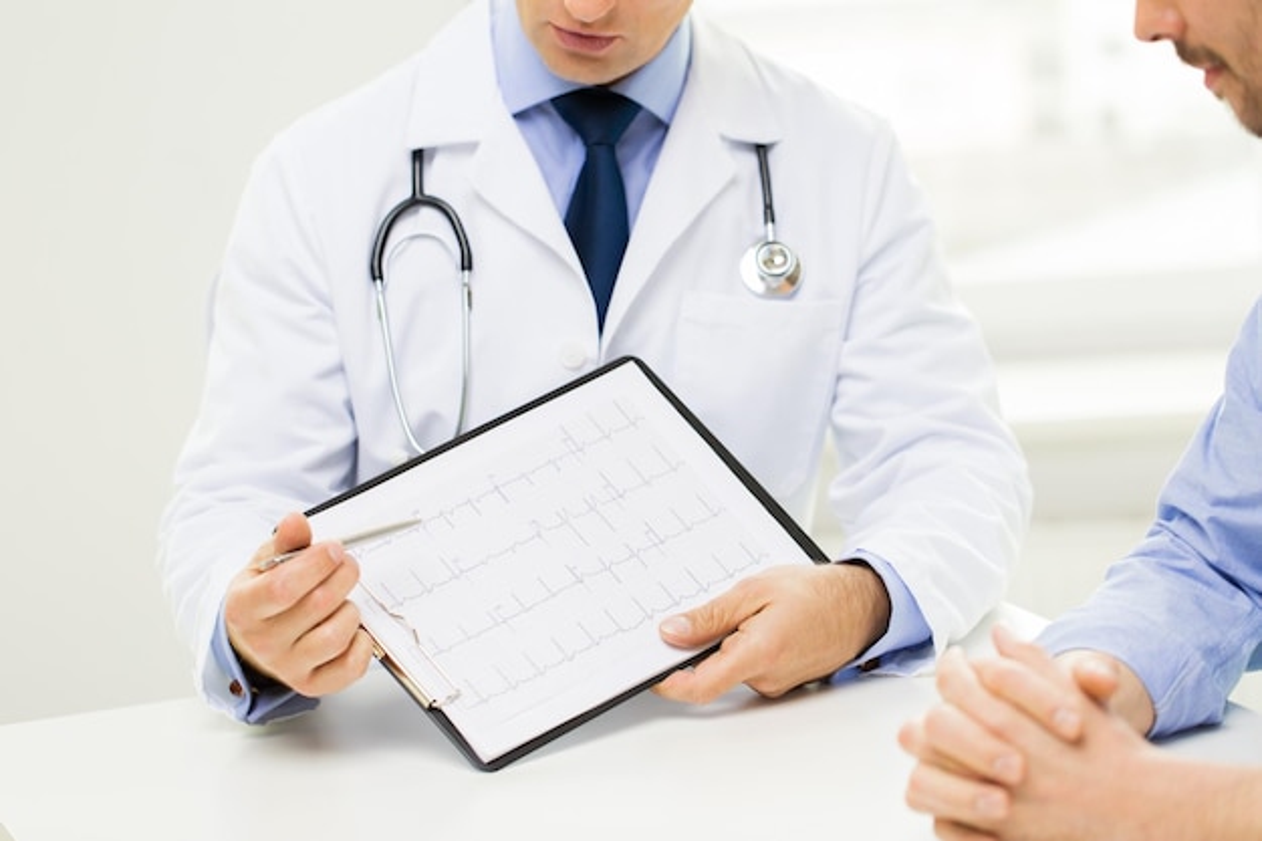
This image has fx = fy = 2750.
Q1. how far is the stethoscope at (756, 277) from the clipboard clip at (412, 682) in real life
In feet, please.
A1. 2.0 feet

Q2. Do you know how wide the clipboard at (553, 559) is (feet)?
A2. 0.8 feet

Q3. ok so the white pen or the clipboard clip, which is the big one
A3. The white pen

